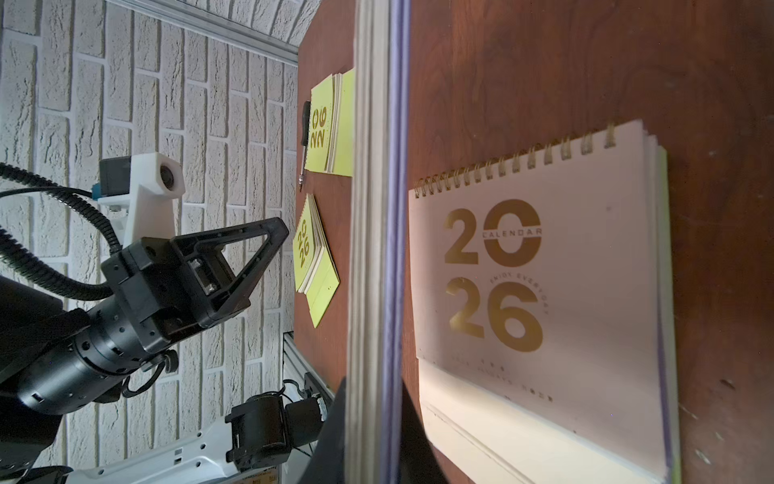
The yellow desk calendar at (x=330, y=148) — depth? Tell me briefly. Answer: The camera sees the yellow desk calendar at (x=330, y=148) at a depth of 0.461 m.
